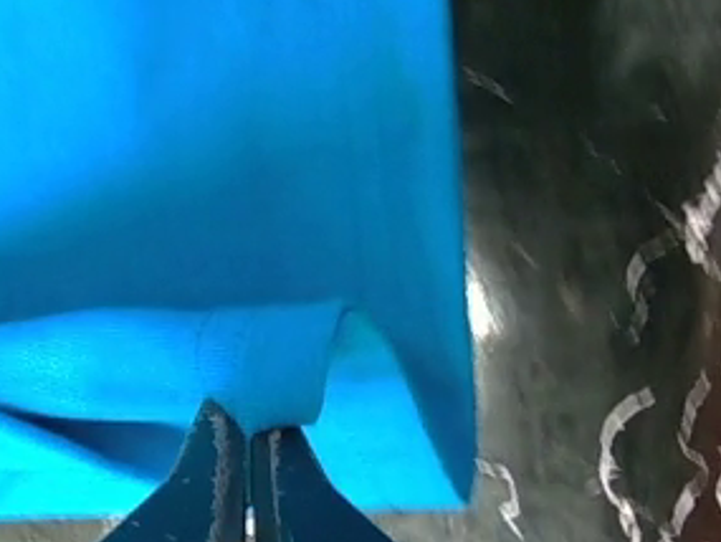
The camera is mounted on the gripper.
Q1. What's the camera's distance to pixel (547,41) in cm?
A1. 17.2

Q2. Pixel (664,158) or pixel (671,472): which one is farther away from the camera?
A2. pixel (671,472)

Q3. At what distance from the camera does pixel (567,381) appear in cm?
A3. 20.2

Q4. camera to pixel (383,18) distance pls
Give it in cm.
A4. 17.2

